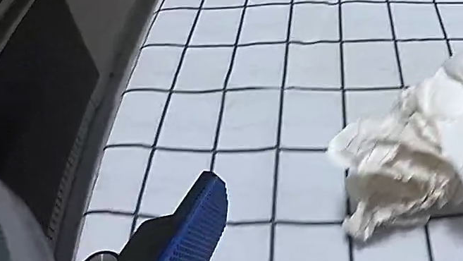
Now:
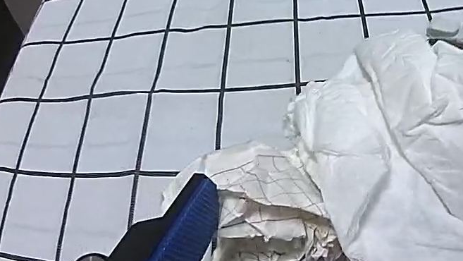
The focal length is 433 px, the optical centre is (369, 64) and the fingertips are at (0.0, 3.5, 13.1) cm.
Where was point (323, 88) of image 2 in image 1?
[431, 80]
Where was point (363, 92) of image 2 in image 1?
[458, 84]
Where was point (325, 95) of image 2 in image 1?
[435, 83]
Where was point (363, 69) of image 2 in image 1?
[453, 75]
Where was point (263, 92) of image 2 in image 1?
[377, 92]
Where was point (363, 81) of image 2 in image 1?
[455, 81]
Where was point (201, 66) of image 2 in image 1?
[322, 71]
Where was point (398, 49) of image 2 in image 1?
out of view
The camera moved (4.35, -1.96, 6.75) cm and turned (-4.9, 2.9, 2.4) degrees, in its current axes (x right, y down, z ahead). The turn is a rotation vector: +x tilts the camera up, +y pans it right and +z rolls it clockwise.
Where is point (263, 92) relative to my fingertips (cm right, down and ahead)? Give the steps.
Same point in image 1: (377, 92)
Lens distortion: small
Corrected for the turn = (377, 92) rotated by (4.9, -2.9, -2.4) degrees = (355, 55)
Disparity in x = 355 − 263 = 92 px
Pixels from centre = 355 − 369 = -14 px
Depth = (focal length × move right − pixels from centre × move ahead) / disparity = (433 × 4.35 − (-14) × 6.75) / 92 = (1883.55 − (-94.5)) / 92 = 1978.05 / 92 = 21.5 cm
Right of the camera = (x − centre x) × depth / focal length = (263 − 369) × 21.5 / 433 = -5.3 cm
Down from the camera = (y − centre y) × depth / focal length = (92 − 64) × 21.5 / 433 = 1.4 cm
From the fingertips = (right, down, depth) − fingertips = (-5.3, 1.4, 21.5) − (0.0, 3.5, 13.1) = (-5.3, -2.1, 8.4) cm
Would the fingertips close on that exact spot? no
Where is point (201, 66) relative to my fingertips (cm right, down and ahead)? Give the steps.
Same point in image 1: (322, 71)
Lens distortion: too large to triangulate
Depth by eye ≈ 21.8 cm
Right of the camera ≈ -8.9 cm
Down from the camera ≈ 0.1 cm
From the fingertips = (right, down, depth) − fingertips = (-8.9, 0.1, 21.8) − (0.0, 3.5, 13.1) = (-8.9, -3.4, 8.7) cm
Would the fingertips close on that exact spot? no
